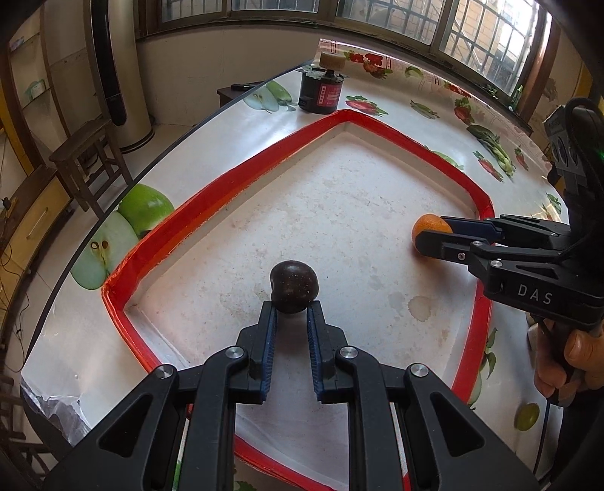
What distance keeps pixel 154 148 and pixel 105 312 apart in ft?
5.79

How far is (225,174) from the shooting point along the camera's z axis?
0.15 meters

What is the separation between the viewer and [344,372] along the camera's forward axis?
0.07m

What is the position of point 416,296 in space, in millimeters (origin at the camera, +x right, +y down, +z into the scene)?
(91, 35, 147)

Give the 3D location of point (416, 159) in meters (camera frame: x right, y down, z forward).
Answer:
(0.146, -0.103, 0.228)

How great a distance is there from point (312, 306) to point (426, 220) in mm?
111

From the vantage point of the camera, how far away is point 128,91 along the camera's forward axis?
105.3 centimetres

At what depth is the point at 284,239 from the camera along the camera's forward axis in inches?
6.29

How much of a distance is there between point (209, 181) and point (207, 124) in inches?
2.94

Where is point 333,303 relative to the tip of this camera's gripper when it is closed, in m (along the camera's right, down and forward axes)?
(0.027, -0.001, 0.008)

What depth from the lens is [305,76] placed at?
0.825 ft

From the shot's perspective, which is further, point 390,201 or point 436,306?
point 390,201

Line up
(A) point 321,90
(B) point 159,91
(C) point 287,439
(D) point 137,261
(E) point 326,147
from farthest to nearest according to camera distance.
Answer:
(B) point 159,91
(A) point 321,90
(E) point 326,147
(D) point 137,261
(C) point 287,439

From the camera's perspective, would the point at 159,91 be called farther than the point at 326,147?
Yes

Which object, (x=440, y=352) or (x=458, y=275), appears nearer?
(x=440, y=352)

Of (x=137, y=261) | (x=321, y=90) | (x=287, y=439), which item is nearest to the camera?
(x=287, y=439)

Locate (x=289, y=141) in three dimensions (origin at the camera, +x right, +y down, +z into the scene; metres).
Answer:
(-0.001, -0.092, 0.186)

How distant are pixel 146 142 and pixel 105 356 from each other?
191.2 centimetres

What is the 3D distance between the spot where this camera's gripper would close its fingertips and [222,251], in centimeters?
5.8

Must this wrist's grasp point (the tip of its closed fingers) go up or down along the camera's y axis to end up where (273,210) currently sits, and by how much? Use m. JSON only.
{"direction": "up", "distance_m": 0.063}

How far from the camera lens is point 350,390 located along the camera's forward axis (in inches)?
2.57

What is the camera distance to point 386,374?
0.07 metres

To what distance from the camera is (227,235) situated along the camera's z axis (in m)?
0.16

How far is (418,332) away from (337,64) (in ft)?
1.02

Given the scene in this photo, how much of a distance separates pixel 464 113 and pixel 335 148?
20.81 inches

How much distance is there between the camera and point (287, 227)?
16.6cm

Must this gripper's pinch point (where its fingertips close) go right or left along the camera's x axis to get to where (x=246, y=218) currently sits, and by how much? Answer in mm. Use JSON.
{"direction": "left", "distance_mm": 32}
